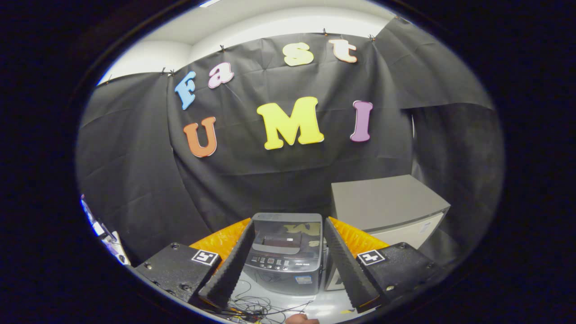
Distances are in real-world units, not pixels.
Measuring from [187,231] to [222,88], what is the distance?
133.0 centimetres

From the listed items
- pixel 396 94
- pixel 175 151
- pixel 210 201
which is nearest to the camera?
pixel 396 94

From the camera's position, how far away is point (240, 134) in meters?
0.861

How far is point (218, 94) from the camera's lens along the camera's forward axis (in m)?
0.775

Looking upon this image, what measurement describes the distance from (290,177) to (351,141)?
47.1 centimetres

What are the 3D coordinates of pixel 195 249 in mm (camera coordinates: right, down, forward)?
(-66, 67, 64)

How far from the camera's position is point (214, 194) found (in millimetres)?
1014

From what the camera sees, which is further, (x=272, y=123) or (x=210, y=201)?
(x=210, y=201)

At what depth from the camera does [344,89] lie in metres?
0.728

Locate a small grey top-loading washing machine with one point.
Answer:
(285, 252)

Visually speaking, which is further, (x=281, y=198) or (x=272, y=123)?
(x=281, y=198)

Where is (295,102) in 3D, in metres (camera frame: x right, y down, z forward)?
(0.021, -0.406, 0.773)

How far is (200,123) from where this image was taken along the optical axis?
0.842 m

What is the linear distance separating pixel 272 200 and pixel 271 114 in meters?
0.687

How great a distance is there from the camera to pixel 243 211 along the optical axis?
3.546 ft

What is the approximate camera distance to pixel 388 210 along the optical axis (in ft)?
1.054

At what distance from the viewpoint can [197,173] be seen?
3.108ft

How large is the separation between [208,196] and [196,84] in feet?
3.397
